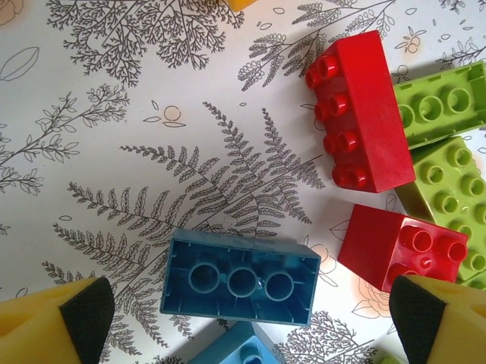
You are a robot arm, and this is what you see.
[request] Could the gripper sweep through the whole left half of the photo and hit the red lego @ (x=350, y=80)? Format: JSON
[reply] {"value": "no"}
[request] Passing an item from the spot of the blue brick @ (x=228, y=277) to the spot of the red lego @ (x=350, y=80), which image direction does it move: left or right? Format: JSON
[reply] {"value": "right"}
